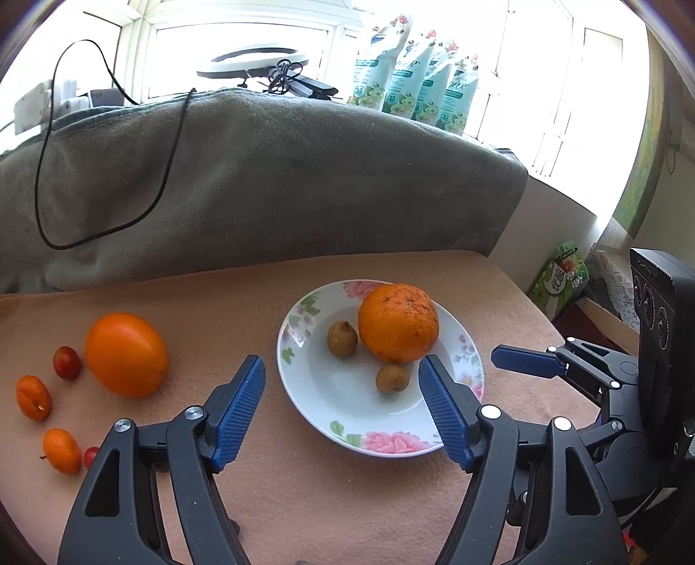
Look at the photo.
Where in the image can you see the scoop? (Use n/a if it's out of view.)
n/a

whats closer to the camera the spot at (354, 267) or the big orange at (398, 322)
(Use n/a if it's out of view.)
The big orange at (398, 322).

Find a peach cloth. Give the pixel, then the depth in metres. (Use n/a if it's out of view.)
(304, 491), 0.138 m

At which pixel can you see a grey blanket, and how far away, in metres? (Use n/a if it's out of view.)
(278, 183), 0.221 m

